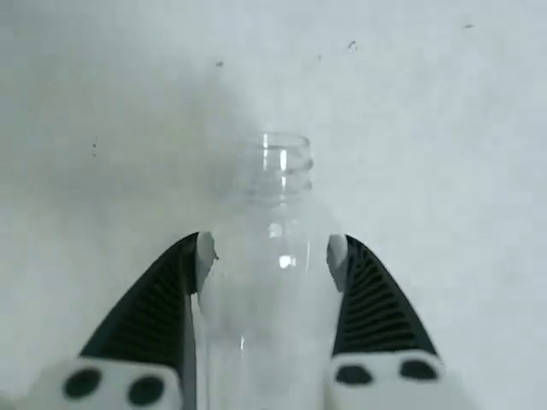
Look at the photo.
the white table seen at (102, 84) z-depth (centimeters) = 12.9
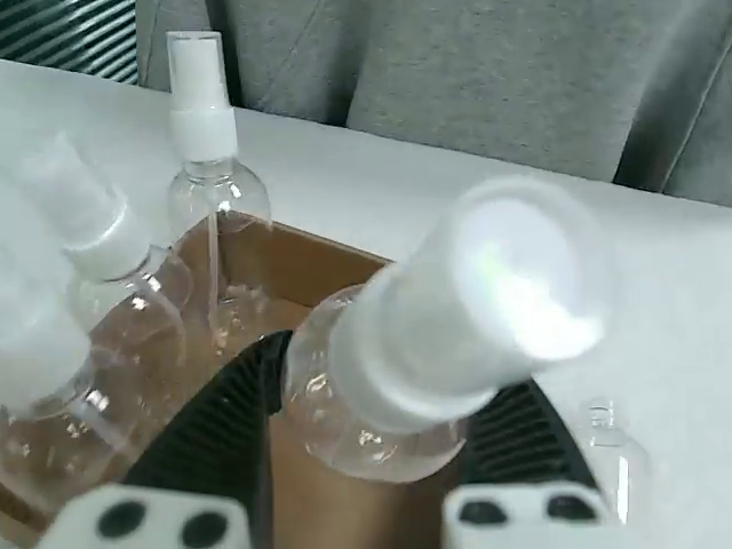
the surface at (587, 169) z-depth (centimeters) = 41.6
